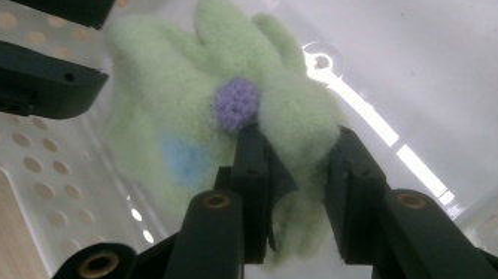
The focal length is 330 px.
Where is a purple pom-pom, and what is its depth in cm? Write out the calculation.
Pixel: (236, 103)
Edges: (216, 120), (255, 87)
Apparent span = √((255 - 216)² + (120 - 87)²) = 51 px
Actual span ≈ 1.4 cm
Distance = focal length × actual span / apparent span = 330 × 1.4 / 51 = 9.1 cm
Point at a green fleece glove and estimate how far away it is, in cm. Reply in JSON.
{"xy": [231, 127], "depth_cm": 9.0}
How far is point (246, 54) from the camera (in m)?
0.101
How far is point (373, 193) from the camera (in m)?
0.071
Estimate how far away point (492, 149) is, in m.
0.142
